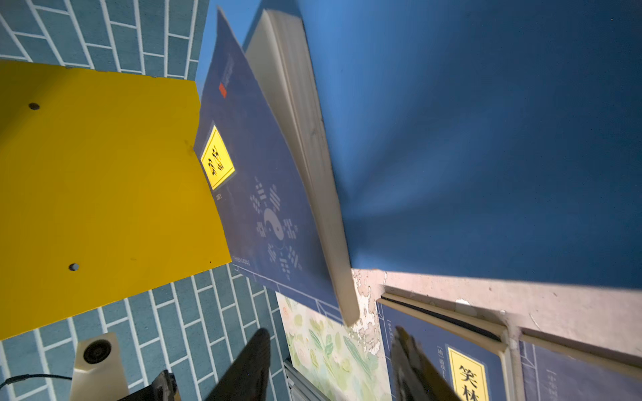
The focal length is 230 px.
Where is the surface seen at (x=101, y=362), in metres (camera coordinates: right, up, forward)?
(-0.238, -0.151, 0.239)

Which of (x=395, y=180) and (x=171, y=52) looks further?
(x=171, y=52)

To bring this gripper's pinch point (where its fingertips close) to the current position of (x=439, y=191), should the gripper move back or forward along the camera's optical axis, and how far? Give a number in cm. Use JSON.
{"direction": "back", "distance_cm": 2.6}

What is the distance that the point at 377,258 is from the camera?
0.306 feet

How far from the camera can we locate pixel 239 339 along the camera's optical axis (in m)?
0.586

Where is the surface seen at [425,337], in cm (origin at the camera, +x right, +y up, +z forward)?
(10.1, -12.1, 22.9)

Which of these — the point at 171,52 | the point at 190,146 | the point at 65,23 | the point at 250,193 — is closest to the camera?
the point at 250,193

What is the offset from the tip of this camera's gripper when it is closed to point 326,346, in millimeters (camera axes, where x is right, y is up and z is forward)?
(3, -196, 341)

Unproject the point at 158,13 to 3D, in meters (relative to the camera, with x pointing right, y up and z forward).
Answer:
(-0.287, 0.315, 0.389)

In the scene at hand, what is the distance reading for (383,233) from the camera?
8.8 centimetres

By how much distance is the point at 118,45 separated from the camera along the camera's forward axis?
16.71 inches

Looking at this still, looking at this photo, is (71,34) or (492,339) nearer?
(492,339)

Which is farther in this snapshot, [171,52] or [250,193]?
[171,52]

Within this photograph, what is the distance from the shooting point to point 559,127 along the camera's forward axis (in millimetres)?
47

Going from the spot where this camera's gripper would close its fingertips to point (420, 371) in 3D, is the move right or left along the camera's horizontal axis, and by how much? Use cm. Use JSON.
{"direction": "right", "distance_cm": 2.8}

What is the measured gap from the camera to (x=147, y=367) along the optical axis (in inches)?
18.68

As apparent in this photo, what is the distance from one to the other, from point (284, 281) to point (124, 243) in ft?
0.563

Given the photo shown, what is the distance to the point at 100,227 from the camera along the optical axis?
19.9 centimetres

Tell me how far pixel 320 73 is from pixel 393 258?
3.10 inches

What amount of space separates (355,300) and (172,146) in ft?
0.801

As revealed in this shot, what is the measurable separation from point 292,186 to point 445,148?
0.061 m

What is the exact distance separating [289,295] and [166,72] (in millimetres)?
610

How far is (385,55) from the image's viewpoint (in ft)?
0.240

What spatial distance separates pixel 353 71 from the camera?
0.084 metres

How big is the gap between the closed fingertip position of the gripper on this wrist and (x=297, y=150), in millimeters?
75

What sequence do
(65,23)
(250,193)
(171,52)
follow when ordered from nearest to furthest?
(250,193), (65,23), (171,52)

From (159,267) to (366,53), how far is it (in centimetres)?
24.8
